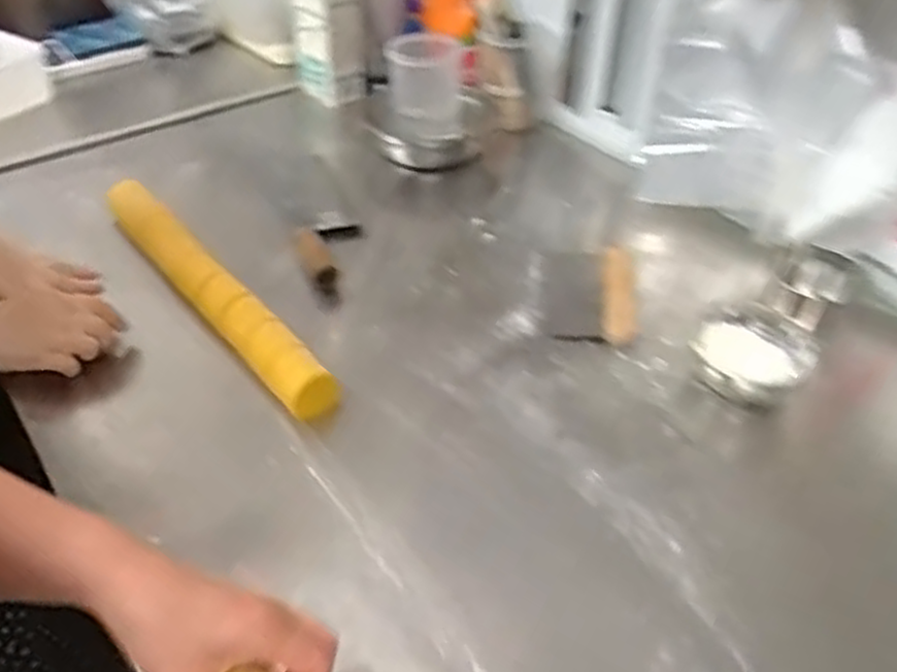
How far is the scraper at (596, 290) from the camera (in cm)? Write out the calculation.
Endpoints: (614, 246), (614, 345)
True size: about 10.8 cm
Size in pixels = 345 - 246 = 99 px
Focal length: about 790 px
Depth = focal length * true size / size in pixels = 790 * 10.8 / 99 = 86.2 cm
